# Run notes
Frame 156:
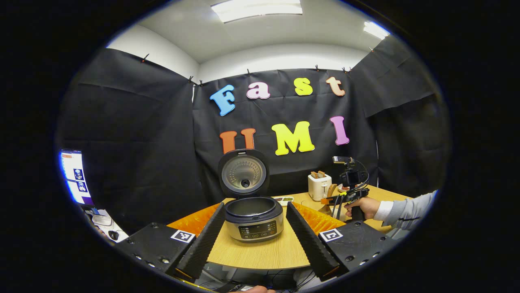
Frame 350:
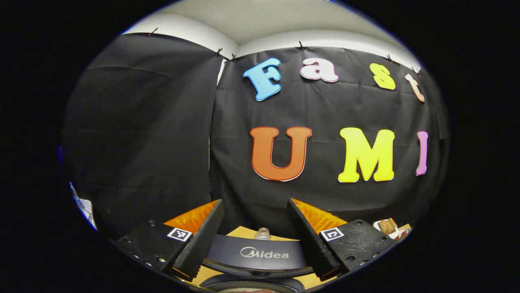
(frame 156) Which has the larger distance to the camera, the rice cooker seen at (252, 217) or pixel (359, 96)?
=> pixel (359, 96)
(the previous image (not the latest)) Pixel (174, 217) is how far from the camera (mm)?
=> 699 millimeters
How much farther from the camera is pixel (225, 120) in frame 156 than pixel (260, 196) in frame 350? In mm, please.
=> 501 millimeters
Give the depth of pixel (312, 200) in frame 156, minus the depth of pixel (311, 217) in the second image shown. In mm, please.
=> 636 millimeters
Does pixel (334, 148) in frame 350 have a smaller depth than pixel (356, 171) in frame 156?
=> nope
